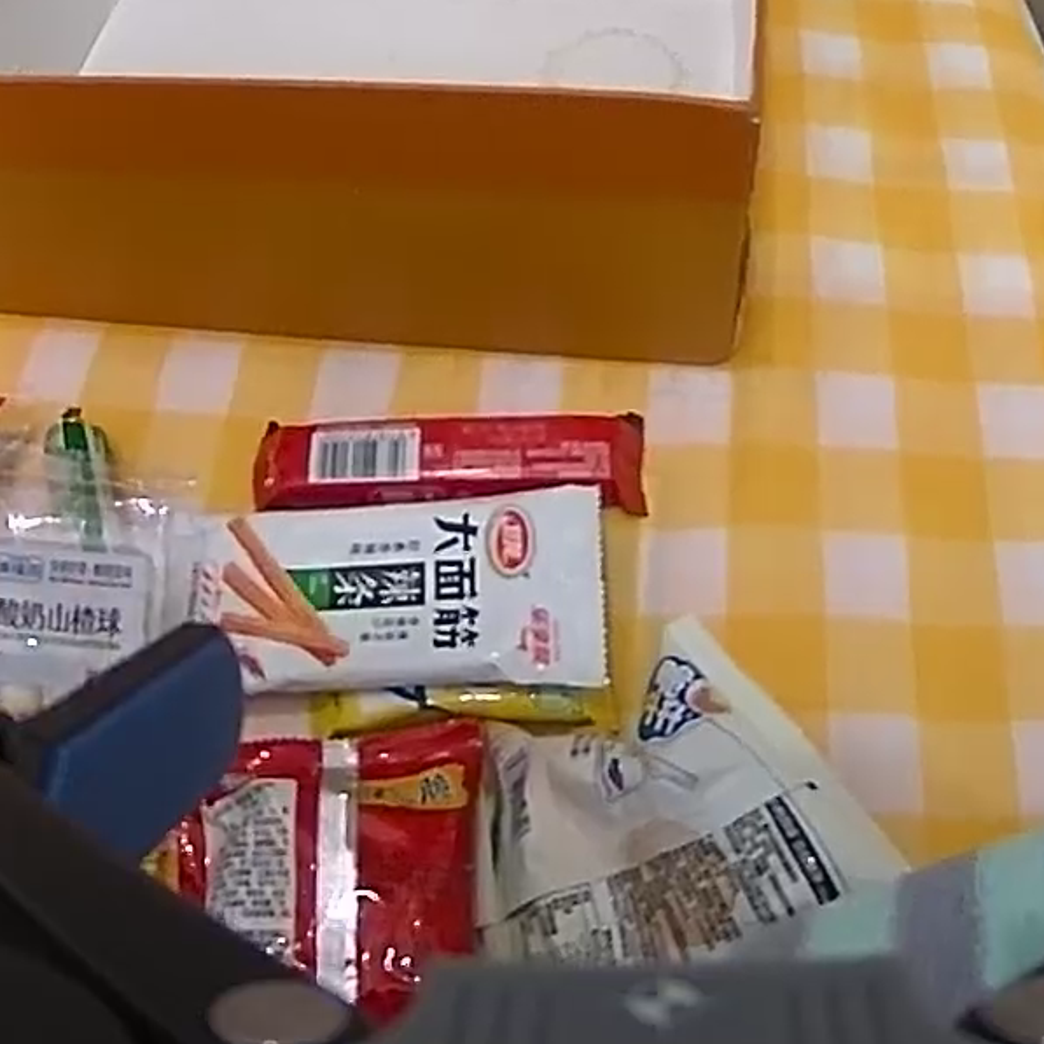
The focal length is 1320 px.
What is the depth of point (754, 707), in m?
0.331
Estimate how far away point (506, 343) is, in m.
0.444
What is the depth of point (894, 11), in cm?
58.2
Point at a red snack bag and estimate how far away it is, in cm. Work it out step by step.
Position in the image: (446, 457)
Edge pixels: (256, 464), (642, 464)
Size in pixels = 642 - 256 = 386 px
Real size: about 12.4 cm
Distance = focal length * real size / size in pixels = 1320 * 12.4 / 386 = 42.4 cm
